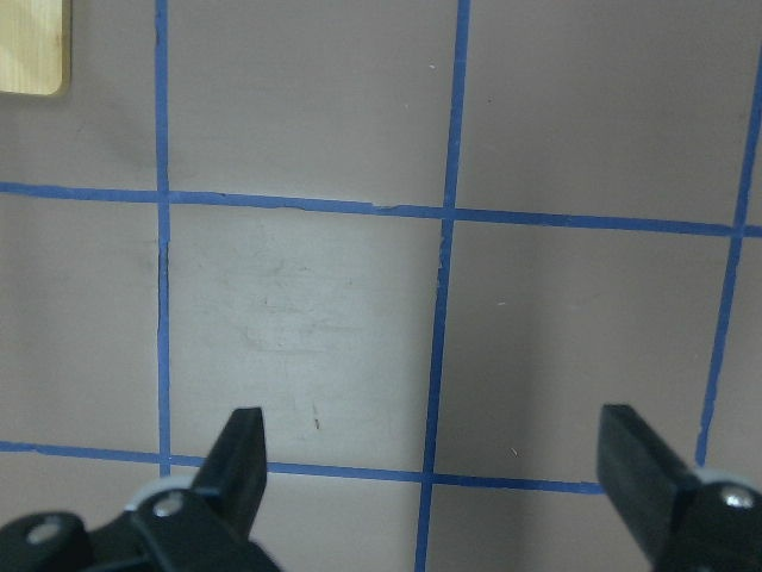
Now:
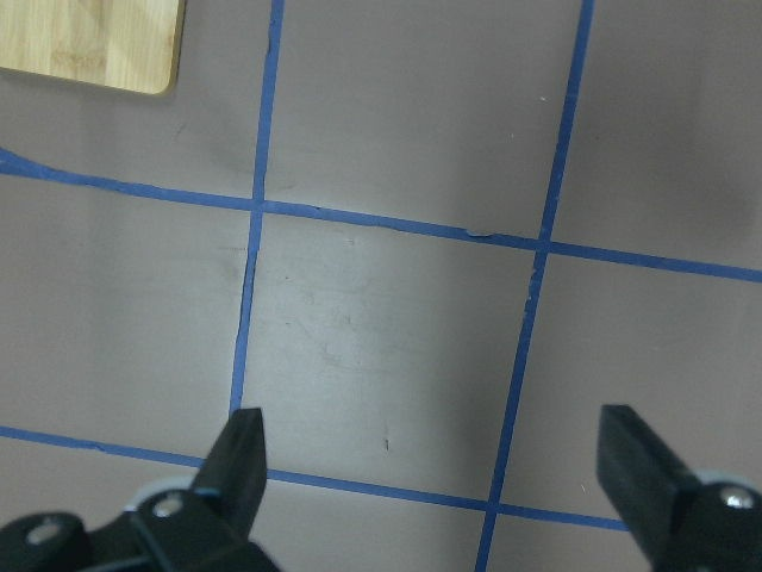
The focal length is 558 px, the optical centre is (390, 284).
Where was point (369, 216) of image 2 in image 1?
[274, 198]
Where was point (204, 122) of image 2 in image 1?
[102, 118]
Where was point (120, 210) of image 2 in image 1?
[30, 213]
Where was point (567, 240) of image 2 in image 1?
[471, 205]
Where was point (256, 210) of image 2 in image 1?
[162, 201]
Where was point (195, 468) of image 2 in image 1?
[132, 463]
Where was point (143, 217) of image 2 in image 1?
[53, 218]
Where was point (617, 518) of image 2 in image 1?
[552, 480]
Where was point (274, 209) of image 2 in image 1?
[180, 199]
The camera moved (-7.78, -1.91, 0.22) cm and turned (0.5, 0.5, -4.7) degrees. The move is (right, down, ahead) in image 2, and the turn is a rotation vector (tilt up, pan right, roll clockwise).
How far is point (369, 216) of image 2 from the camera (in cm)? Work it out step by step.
Match in image 1: (274, 198)
Lens distortion: small
Corrected for the turn = (274, 198) rotated by (-0.5, -0.5, 4.7) degrees = (276, 193)
Shift in x = 276 - 369 = -93 px
Pixels from centre = 276 - 390 = -114 px
Depth = (focal length * move right - pixels from centre * move ahead) / shift = (558 * (-7.78) - (-114) * 0.22) / (-93) = (-4341.24 - (-25.08)) / (-93) = -4316.16 / (-93) = 46.4 cm
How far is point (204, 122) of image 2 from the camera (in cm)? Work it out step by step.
Match in image 1: (102, 118)
Lens distortion: small
Corrected for the turn = (102, 118) rotated by (-0.5, -0.5, 4.7) degrees = (111, 99)
Shift in x = 111 - 204 = -93 px
Pixels from centre = 111 - 390 = -279 px
Depth = (focal length * move right - pixels from centre * move ahead) / shift = (558 * (-7.78) - (-279) * 0.22) / (-93) = (-4341.24 - (-61.38)) / (-93) = -4279.86 / (-93) = 46.0 cm
